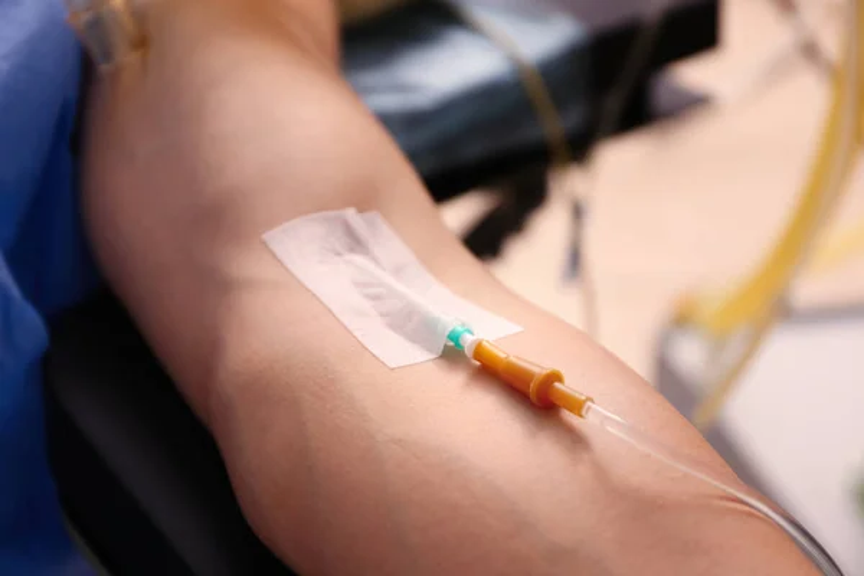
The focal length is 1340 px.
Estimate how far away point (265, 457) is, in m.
0.403
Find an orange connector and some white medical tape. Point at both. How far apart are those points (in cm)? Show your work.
Orange connector: pixel (530, 379), depth ≈ 37.7 cm
White medical tape: pixel (378, 284), depth ≈ 42.4 cm
Gap in the image plane ≈ 5.2 cm
Depth gap = 42.4 - 37.7 = 4.7 cm
Total distance = √(gap in the image plane² + depth gap²) = √(5.2² + 4.7²) = 7.0 cm
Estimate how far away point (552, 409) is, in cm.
38.3
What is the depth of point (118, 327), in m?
0.490
